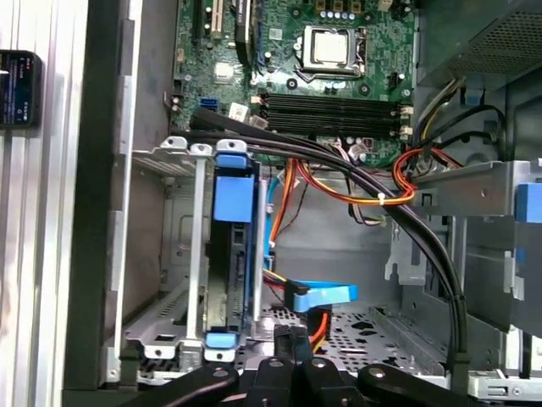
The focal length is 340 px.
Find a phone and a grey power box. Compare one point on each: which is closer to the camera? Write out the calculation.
Phone: pixel (21, 67), depth: about 33.6 cm
Grey power box: pixel (486, 41), depth: about 26.2 cm
Comparison: 26.2 < 33.6
Closer: grey power box
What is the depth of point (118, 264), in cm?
18.4
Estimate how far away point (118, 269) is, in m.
0.184
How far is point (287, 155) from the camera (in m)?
0.271
